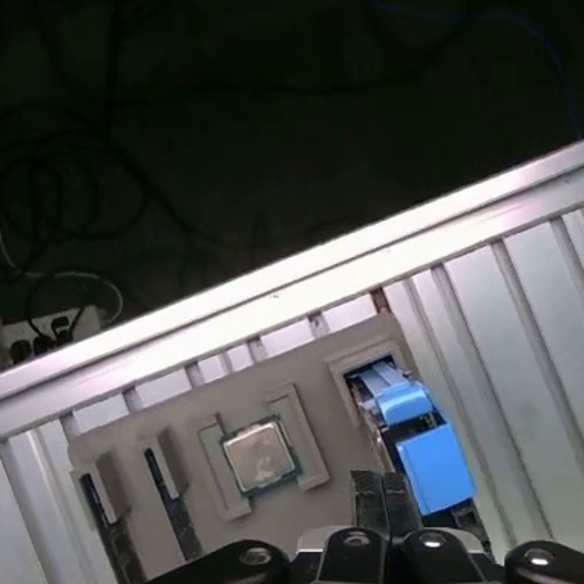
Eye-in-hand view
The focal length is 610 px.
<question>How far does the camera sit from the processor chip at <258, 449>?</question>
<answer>Roughly 33.9 centimeters.</answer>
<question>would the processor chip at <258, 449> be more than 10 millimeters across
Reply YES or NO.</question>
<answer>YES.</answer>
